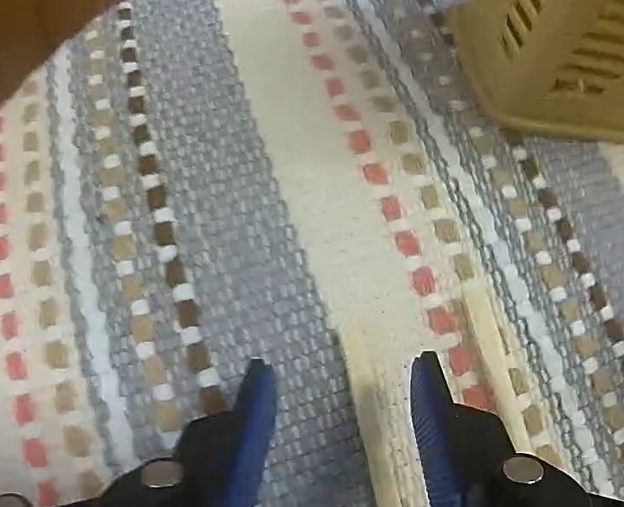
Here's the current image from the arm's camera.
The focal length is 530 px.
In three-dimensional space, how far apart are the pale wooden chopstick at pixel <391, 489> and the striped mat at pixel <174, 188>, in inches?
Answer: 4.3 inches.
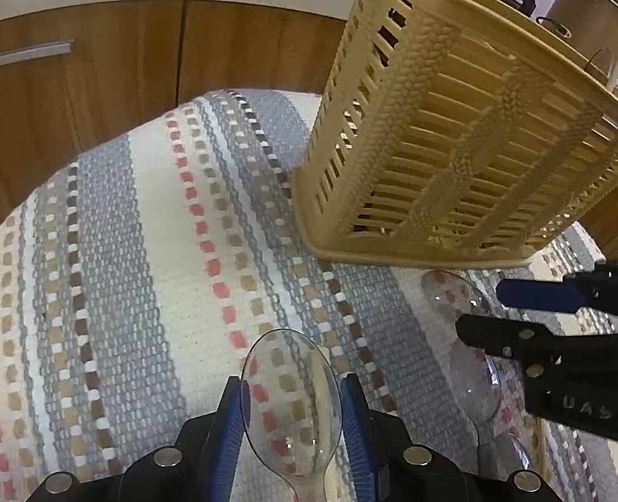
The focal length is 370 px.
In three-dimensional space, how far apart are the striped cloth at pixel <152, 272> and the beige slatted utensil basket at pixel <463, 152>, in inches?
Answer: 5.9 inches.
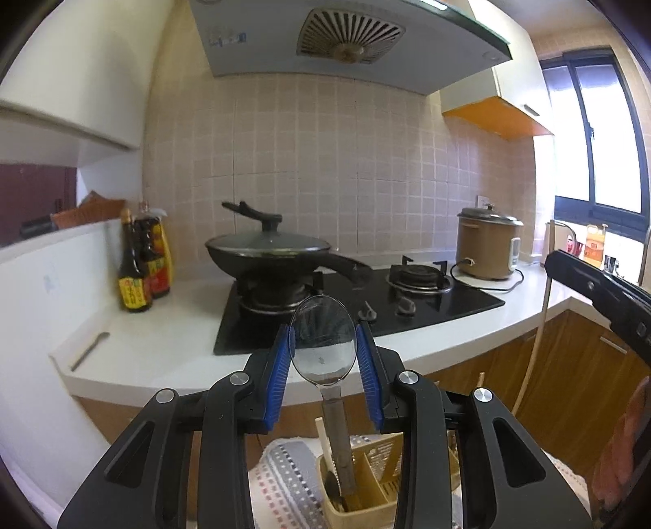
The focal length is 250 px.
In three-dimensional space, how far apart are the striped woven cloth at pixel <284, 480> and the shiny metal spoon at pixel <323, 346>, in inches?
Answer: 12.0 inches.
